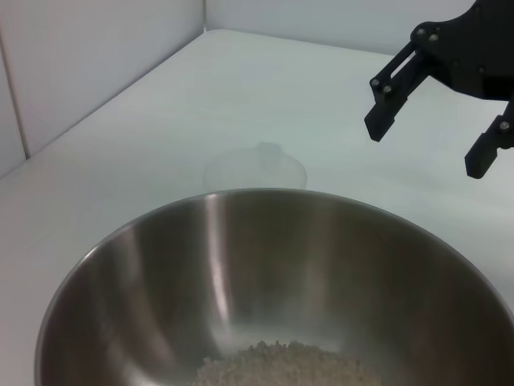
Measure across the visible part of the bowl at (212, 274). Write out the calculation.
True size ≈ 22.0 cm
Opposite edges: (45, 316), (512, 316)
Size in the image = 512 - 45 = 467 px
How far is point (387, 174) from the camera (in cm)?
53.2
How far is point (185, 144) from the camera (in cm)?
57.3
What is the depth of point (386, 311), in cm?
35.4
